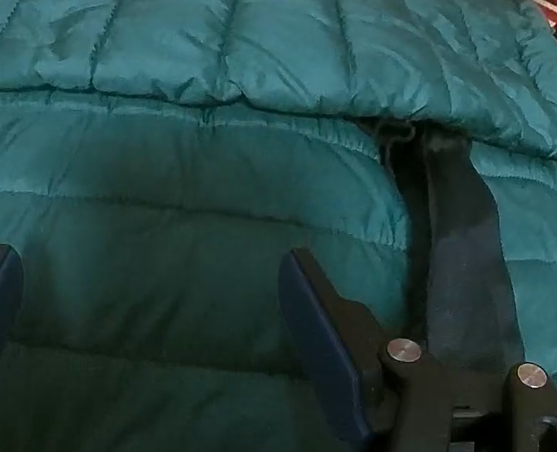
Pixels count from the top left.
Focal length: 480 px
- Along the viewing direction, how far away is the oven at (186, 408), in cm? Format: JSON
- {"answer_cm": null}
- Report the depth value at the green puffer jacket at (156, 193). I need it in cm. Format: JSON
- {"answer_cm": 15}
